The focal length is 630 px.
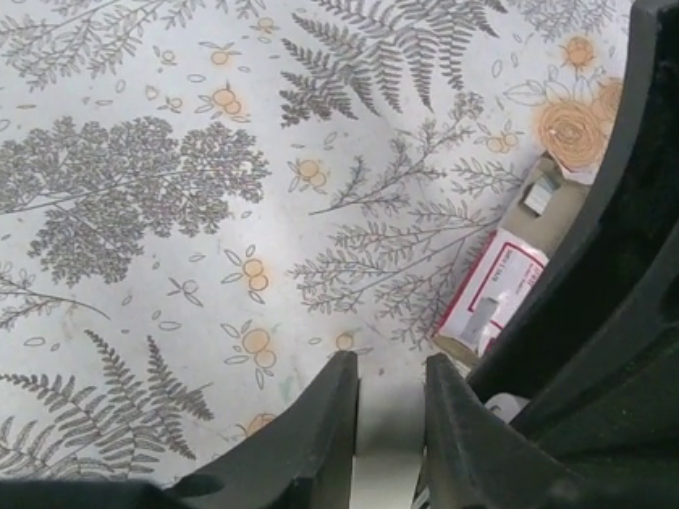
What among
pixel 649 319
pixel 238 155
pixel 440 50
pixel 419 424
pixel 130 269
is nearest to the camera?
pixel 649 319

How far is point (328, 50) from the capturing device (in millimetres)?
360

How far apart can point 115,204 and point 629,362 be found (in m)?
0.271

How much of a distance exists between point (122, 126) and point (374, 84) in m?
0.135

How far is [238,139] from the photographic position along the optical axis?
13.36 inches

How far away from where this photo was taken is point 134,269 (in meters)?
0.314

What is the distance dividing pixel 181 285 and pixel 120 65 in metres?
0.125

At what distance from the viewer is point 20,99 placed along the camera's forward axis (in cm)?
33.7

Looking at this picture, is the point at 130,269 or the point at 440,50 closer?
the point at 130,269

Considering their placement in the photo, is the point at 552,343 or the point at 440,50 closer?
the point at 552,343

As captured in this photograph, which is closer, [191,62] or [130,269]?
[130,269]

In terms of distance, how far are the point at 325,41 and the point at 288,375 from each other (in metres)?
0.188

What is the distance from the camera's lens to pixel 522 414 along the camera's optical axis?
0.128 metres

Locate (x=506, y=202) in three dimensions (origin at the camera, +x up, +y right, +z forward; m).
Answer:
(0.028, 0.092, 0.340)

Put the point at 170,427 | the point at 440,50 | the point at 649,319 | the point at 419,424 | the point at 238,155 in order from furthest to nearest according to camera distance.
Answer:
the point at 440,50 → the point at 238,155 → the point at 170,427 → the point at 419,424 → the point at 649,319

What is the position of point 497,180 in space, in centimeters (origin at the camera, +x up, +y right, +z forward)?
(4.1, 8.7, 34.4)

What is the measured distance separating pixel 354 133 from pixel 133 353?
159 millimetres

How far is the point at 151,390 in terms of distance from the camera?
297 millimetres

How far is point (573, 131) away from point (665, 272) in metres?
0.274

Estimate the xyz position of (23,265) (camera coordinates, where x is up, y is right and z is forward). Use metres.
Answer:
(-0.006, -0.148, 0.311)

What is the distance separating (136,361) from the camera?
0.301 m

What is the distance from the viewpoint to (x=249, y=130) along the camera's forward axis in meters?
0.342

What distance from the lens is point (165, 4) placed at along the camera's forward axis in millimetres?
361
